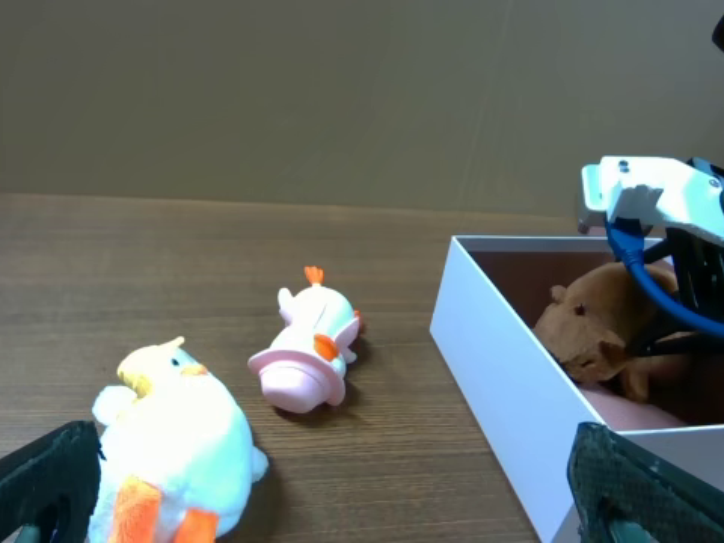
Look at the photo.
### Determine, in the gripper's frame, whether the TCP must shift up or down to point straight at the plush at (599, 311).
Down.

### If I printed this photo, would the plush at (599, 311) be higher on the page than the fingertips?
Yes.

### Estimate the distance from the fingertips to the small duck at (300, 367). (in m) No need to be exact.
About 0.21 m.

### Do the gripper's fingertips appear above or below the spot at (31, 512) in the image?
Above.

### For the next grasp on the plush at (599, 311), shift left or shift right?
Right.

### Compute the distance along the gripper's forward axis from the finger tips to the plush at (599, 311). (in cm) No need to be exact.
About 23 cm.

